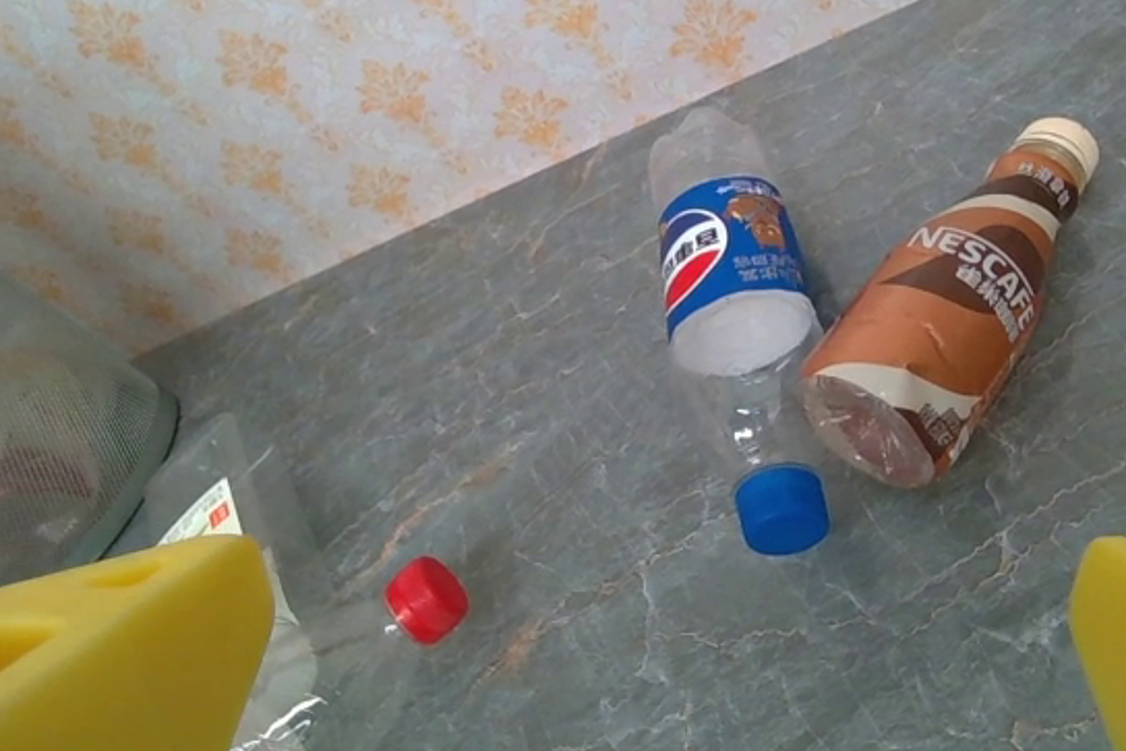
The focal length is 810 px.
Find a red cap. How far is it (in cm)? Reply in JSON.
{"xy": [427, 598], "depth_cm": 31.6}
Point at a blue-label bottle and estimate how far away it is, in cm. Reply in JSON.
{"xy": [727, 267], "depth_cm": 33.5}
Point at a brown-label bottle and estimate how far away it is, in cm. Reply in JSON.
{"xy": [955, 323], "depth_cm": 26.1}
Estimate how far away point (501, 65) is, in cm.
53.8
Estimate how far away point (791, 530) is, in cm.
26.8
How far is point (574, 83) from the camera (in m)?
0.545
